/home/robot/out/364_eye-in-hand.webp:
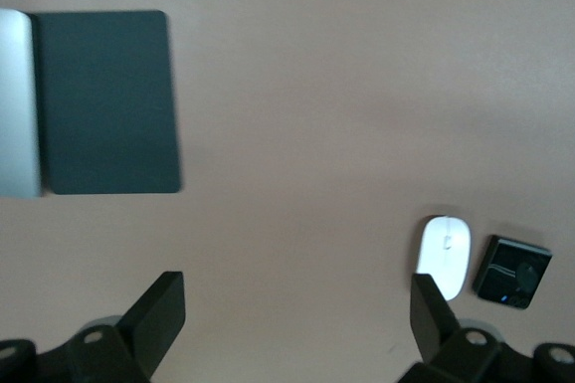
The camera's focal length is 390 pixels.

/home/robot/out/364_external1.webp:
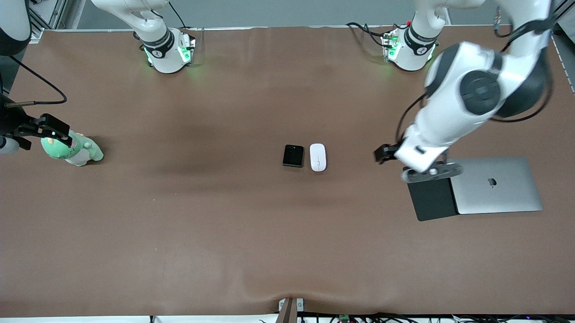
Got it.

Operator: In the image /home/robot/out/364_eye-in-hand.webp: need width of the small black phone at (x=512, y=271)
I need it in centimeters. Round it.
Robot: 8 cm
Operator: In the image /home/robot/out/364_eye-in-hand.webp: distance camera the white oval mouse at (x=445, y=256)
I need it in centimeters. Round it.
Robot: 46 cm
